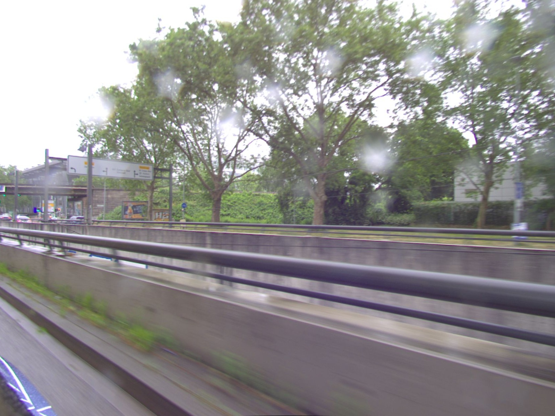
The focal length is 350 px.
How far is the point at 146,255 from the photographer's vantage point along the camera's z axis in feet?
66.6

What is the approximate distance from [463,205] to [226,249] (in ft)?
103

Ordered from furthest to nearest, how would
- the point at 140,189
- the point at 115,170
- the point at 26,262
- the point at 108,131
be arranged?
the point at 140,189 → the point at 115,170 → the point at 108,131 → the point at 26,262

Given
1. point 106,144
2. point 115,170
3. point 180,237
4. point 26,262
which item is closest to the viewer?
point 26,262

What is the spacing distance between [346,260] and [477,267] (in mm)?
3769

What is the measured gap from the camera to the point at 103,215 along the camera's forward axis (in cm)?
5838

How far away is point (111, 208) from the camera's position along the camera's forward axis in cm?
6395

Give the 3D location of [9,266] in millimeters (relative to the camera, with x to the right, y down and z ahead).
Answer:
(-6298, 1337, 8376)

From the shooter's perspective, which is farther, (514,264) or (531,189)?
(531,189)

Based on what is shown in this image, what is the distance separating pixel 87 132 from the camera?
4704cm

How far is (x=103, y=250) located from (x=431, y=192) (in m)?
53.8

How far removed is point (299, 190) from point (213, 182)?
14.7 m

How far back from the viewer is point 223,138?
1395 inches

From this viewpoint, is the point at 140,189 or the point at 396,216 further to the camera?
the point at 140,189

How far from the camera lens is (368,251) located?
10.5m

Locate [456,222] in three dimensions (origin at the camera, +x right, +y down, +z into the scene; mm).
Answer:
(19946, 1512, 37795)

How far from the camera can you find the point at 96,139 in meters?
40.5

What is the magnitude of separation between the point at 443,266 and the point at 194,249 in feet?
38.1

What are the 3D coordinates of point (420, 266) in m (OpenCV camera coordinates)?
(3.95, 1.57, 9.44)

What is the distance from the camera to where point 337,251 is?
11328 millimetres

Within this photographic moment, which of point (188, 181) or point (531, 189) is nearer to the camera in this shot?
point (531, 189)

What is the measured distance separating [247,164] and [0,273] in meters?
37.4

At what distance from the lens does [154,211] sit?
55.5m
